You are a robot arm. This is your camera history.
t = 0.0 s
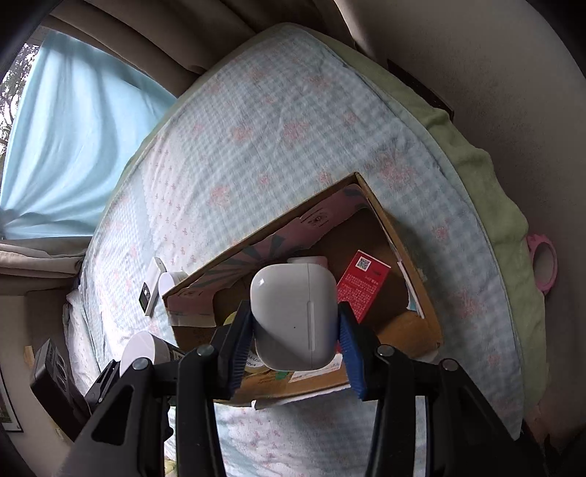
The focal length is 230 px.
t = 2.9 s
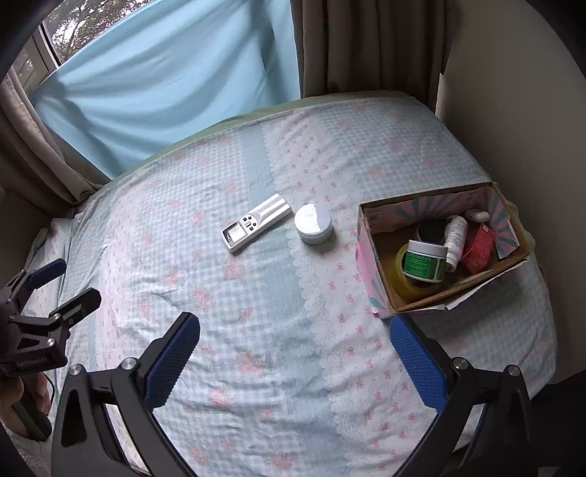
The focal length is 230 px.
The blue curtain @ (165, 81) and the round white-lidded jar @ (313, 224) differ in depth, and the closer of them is the round white-lidded jar.
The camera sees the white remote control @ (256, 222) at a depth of 460 mm.
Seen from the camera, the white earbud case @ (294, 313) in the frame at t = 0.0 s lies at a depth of 102 mm.
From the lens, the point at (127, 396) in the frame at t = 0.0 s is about 46 mm away.
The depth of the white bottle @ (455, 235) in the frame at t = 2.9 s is 336 mm.
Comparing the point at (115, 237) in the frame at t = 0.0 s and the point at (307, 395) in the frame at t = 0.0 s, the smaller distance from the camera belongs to the point at (307, 395) in the frame at t = 0.0 s.
